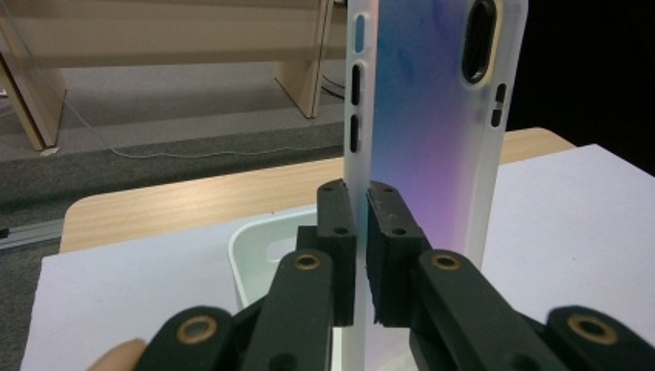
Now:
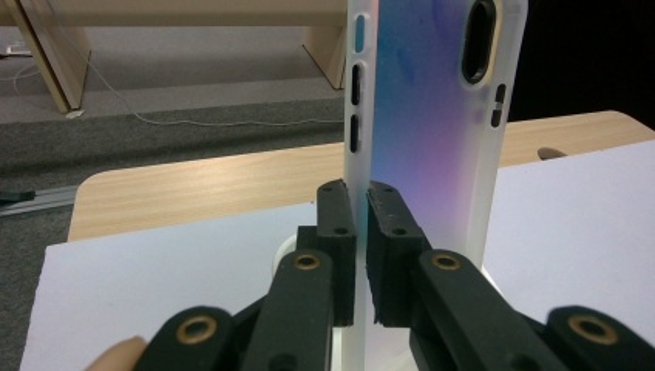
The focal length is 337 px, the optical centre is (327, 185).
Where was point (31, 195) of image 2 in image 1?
[4, 233]
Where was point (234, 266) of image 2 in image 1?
[205, 266]
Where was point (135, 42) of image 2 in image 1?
[111, 80]
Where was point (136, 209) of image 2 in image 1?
[120, 226]
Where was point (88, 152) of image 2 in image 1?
[64, 188]
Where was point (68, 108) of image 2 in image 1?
[43, 146]
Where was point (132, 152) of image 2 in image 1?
[108, 186]
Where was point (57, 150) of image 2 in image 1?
[32, 187]
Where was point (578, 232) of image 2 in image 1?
[497, 227]
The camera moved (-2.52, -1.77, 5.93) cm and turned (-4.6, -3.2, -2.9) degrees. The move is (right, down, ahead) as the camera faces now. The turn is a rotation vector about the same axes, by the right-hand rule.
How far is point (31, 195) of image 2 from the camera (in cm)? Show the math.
In image 1: (4, 233)
Lens distortion: small
Corrected for the turn = (4, 233) rotated by (4.6, 3.2, 2.9) degrees = (39, 189)
Parallax in x = 39 - 31 = 8 px, too small to triangulate
Estimated depth ≈ 105.9 cm
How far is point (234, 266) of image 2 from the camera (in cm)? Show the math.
In image 1: (205, 266)
Lens distortion: small
Corrected for the turn = (205, 266) rotated by (4.6, 3.2, 2.9) degrees = (224, 231)
Parallax in y = 231 - 266 = -35 px
Pixels from centre = 231 - 185 = 46 px
Depth = (focal length · move down - pixels from centre · move ahead) / parallax = (337 · (-1.77) - 46 · 5.93) / (-35) = (-596.49 - 272.78) / (-35) = -869.27 / (-35) = 24.8 cm
